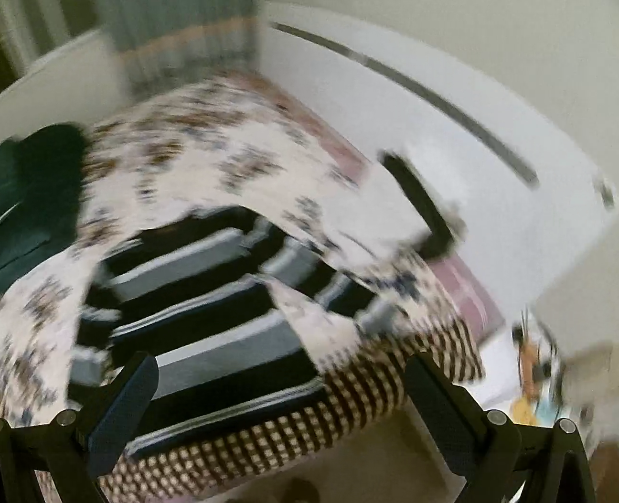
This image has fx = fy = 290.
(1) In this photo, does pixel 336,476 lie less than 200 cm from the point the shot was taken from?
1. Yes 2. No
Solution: 1.
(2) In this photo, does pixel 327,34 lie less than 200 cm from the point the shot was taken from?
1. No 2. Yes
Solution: 2.
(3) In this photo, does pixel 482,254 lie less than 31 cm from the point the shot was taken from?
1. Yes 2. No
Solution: 2.
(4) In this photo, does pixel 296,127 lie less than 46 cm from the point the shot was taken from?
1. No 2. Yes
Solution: 1.
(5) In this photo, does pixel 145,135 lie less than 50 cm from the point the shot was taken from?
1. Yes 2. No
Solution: 2.
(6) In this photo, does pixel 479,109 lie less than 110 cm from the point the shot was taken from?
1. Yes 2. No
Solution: 1.
